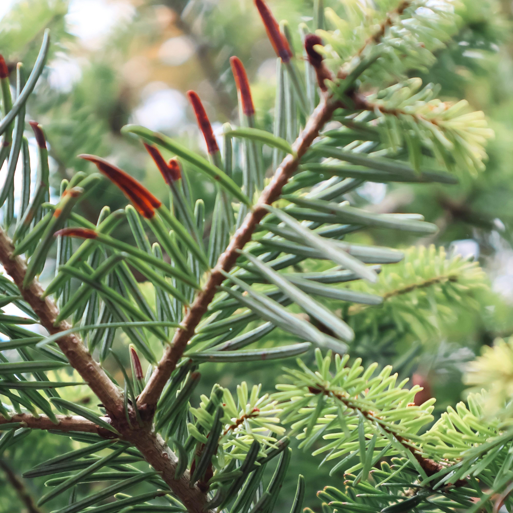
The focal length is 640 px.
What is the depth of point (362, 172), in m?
0.063
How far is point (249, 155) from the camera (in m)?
0.068
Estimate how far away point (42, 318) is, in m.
0.069
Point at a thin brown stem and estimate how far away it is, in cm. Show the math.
Location: (230, 259)
Opposite edges: (140, 408), (327, 98)
Size in the image = √((327 − 140)² + (408 − 98)²) = 362 px
Actual size ≈ 3.7 cm
Distance = focal length × actual size ÷ size in the image = 640 × 3.7 ÷ 362 = 6.5 cm
